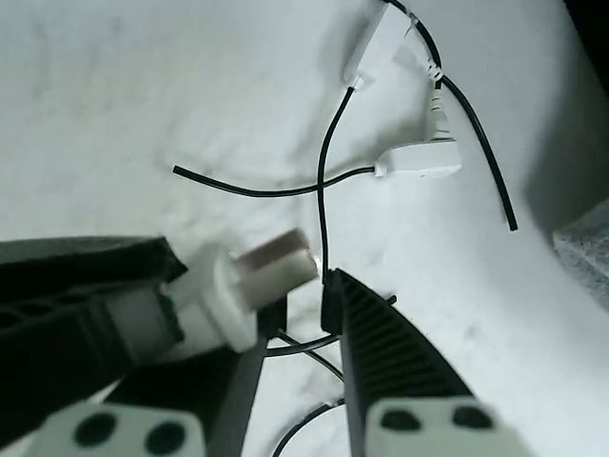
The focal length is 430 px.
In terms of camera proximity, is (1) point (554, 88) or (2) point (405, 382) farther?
(1) point (554, 88)

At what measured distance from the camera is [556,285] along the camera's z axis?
0.335 metres

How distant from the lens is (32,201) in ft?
0.814

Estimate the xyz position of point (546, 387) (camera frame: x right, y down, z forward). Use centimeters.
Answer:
(17.9, 12.1, 33.0)

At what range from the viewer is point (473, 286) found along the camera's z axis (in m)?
0.318

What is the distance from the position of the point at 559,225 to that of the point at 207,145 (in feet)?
0.897

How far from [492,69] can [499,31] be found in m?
0.030

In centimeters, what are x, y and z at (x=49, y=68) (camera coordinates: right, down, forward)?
(-15.5, -9.5, 25.4)

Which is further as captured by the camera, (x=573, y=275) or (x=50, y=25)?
(x=573, y=275)

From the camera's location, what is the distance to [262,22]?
0.288 meters

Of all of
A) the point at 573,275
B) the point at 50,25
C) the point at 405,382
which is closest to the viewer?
the point at 405,382

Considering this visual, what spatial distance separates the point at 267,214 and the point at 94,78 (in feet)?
0.434

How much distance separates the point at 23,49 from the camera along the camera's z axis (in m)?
0.250

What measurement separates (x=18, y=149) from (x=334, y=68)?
0.665ft

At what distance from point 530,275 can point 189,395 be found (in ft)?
1.022

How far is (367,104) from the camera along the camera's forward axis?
0.302 m

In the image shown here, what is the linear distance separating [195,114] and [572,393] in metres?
0.348

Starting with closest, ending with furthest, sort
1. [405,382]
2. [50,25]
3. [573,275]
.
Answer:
[405,382] < [50,25] < [573,275]

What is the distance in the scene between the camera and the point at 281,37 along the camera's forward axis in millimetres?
291

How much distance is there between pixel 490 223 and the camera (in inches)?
12.74

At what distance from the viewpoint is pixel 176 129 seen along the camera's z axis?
27.0cm

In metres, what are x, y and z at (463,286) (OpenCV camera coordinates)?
(0.111, 0.042, 0.316)
